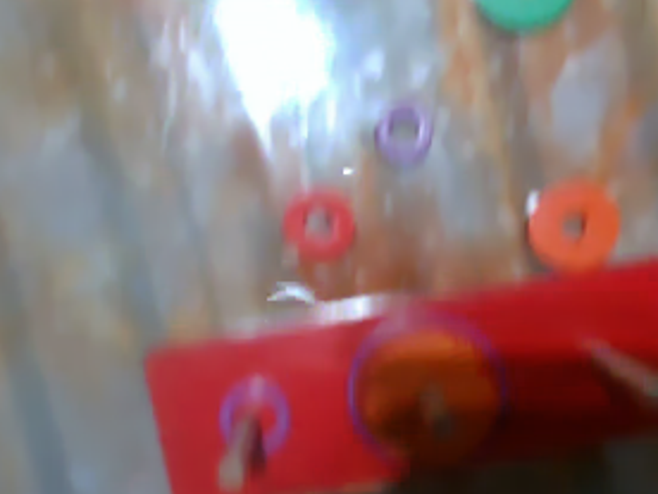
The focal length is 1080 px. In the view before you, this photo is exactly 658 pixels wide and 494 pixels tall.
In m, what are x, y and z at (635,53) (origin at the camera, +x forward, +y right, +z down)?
(0.359, 0.100, -0.063)

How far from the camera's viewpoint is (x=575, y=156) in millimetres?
361

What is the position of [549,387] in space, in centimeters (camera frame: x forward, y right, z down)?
(35.7, 7.3, 4.7)

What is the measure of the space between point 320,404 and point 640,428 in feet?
0.352

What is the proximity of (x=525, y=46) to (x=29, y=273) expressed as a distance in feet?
0.597

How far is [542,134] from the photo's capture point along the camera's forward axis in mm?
361

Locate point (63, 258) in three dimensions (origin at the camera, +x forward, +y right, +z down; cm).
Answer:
(36.5, -9.0, 0.4)

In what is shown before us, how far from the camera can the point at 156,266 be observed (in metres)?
0.364

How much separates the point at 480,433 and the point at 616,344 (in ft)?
0.175

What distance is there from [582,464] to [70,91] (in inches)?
8.41

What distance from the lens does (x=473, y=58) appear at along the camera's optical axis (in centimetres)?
35.9

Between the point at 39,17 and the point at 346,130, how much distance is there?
108 millimetres

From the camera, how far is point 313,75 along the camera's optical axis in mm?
360

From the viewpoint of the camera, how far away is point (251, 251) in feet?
1.193

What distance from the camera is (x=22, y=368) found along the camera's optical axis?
1.203 feet

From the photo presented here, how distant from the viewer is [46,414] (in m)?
0.367

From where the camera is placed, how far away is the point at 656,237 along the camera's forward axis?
362 mm

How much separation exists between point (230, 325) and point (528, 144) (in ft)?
0.383
